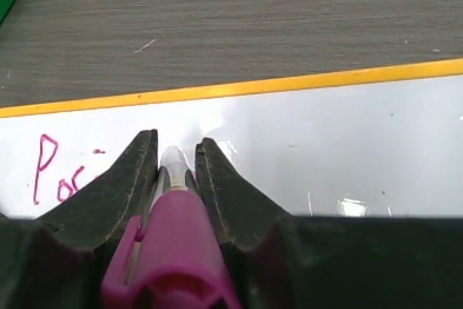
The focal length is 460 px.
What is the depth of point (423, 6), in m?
0.341
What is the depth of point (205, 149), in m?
0.129
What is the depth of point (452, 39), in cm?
31.9
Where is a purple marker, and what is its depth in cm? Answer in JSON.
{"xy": [170, 298], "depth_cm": 5.7}
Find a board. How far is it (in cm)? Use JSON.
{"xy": [447, 138], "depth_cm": 16.7}
